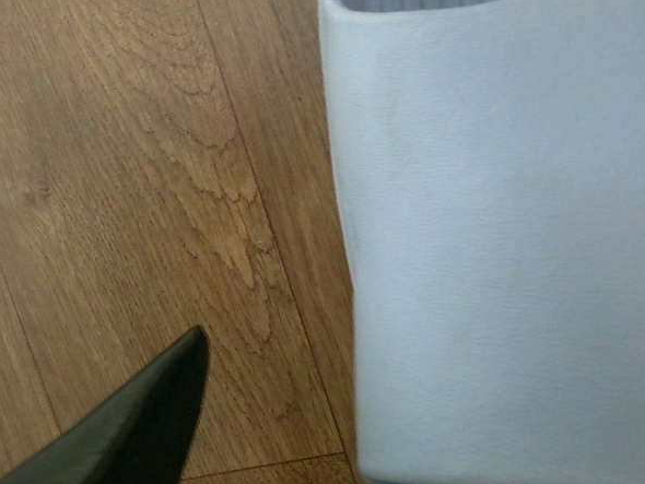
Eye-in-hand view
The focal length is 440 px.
What's the z-distance of point (271, 168) from the camera in cm? Leave out the unit.
Answer: 12.5
Looking from the camera, how much further away is point (120, 276) than point (389, 25) in cm? Leave out the unit.
Answer: 5.7
Quick one: depth of point (51, 15) in cm? Leave out the unit.
Answer: 13.8
